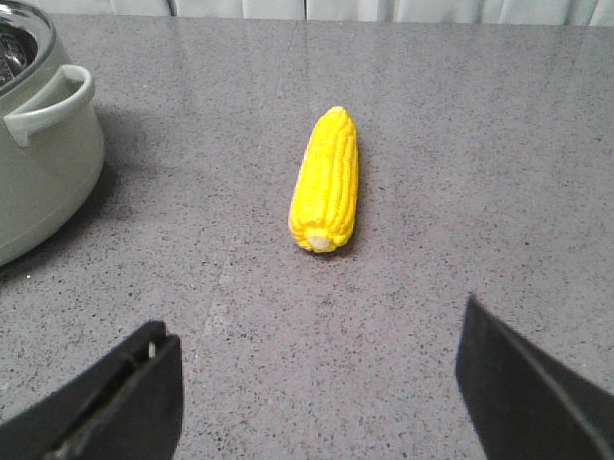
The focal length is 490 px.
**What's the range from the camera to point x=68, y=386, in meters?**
0.086m

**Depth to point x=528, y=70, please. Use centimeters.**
58.4cm

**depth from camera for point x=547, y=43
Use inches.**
24.8in

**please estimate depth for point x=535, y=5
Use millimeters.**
659mm

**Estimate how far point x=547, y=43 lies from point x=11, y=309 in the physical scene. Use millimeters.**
654mm

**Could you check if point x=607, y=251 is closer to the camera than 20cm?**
No

